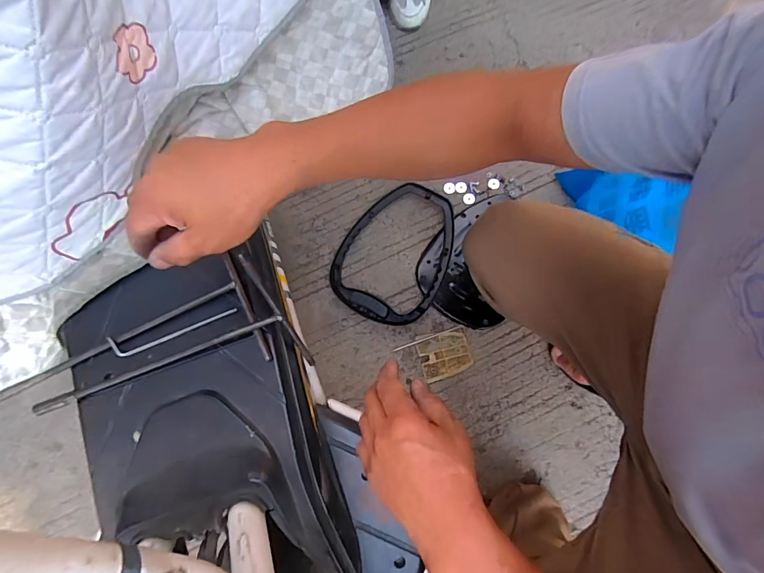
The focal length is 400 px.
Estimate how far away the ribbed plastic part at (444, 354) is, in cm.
82.0
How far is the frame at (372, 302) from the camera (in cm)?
84.1
